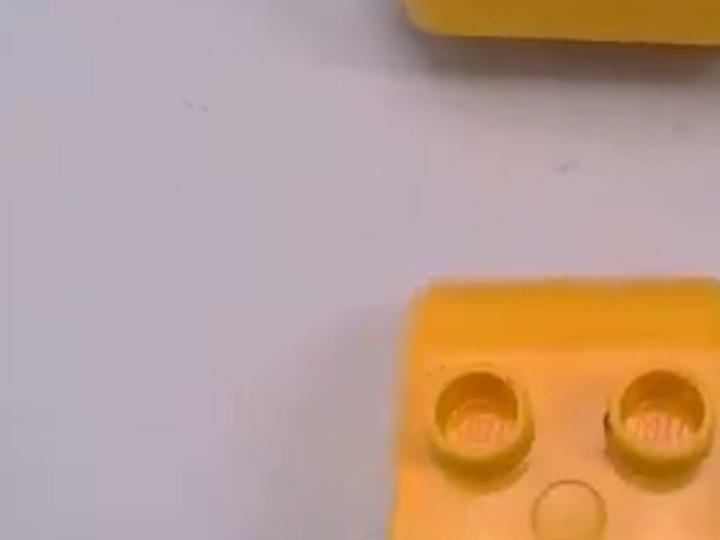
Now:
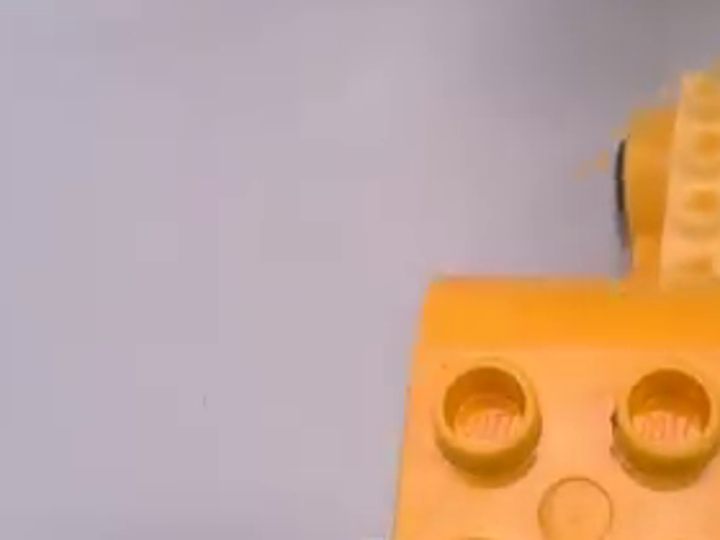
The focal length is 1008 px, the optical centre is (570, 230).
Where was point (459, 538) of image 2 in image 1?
moved
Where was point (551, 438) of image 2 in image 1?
moved
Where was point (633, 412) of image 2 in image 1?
moved
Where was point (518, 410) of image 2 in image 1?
moved
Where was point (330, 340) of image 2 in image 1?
out of view
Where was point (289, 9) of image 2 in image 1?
out of view
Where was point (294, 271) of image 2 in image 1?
out of view
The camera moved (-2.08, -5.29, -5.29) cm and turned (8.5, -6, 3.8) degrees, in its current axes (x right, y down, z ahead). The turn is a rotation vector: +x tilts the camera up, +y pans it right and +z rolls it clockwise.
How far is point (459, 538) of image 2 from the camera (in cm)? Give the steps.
Match in image 1: it moved, so can't triangulate
Estimated depth ≈ 8.4 cm
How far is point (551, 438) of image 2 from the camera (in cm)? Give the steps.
Match in image 1: it moved, so can't triangulate
Estimated depth ≈ 9.1 cm
